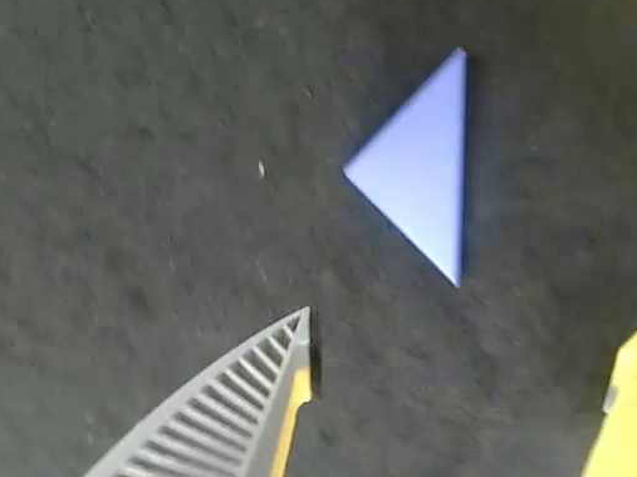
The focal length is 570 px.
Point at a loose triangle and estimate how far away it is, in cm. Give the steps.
Pixel: (422, 182)
Edge pixels: (346, 164), (464, 167)
Apparent span = √((464 − 346)² + (167 − 164)²) = 118 px
Actual span ≈ 3.4 cm
Depth = focal length × actual span ÷ apparent span = 570 × 3.4 ÷ 118 = 16.4 cm
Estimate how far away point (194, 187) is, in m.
0.183
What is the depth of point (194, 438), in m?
0.090
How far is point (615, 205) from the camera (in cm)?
16.3
